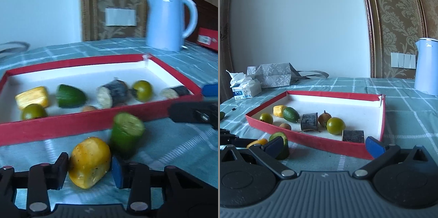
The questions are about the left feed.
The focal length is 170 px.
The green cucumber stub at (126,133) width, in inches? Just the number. 1.1
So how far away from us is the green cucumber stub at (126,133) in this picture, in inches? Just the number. 6.0
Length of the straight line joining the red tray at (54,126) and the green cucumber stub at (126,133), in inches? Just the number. 3.1
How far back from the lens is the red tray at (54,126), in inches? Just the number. 7.3
